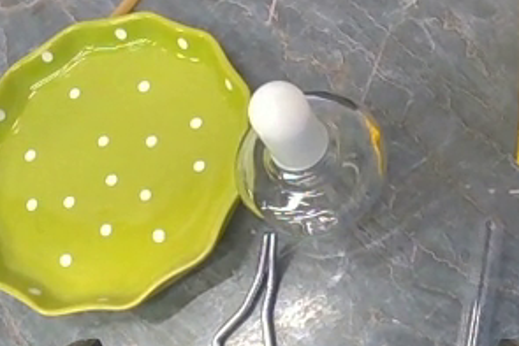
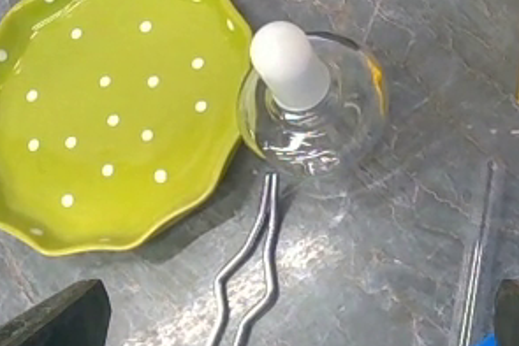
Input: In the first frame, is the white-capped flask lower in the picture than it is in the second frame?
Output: Yes.
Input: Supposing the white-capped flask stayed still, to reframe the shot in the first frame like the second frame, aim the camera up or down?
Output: Down.
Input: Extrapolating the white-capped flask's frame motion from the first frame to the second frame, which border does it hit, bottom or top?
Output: Top.
